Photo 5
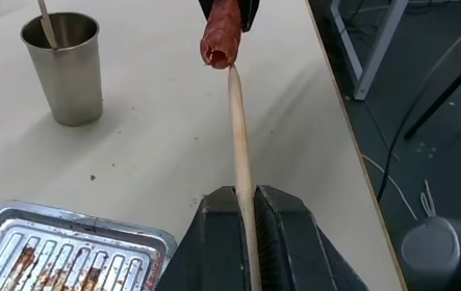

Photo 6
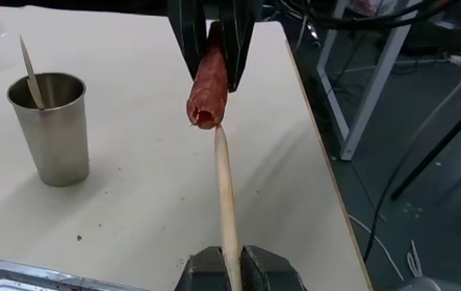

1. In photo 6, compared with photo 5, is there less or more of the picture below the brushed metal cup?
Less.
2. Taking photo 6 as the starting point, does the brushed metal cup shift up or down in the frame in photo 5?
Up.
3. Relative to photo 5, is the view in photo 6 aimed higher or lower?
Higher.
